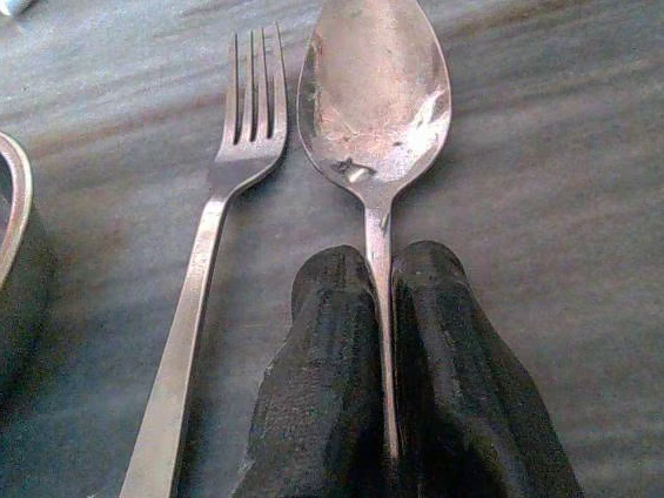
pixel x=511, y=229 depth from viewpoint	96mm
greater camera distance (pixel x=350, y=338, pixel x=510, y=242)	pixel x=510, y=242
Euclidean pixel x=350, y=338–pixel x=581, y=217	56mm
